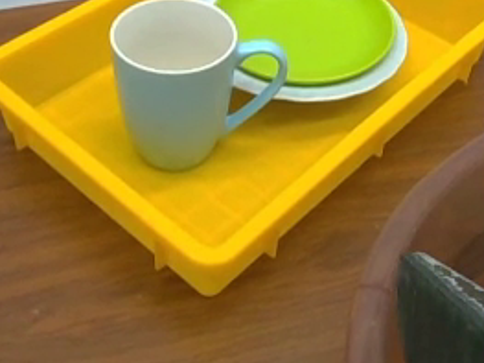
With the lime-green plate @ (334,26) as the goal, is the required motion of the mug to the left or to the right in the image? Right
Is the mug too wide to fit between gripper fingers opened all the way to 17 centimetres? No
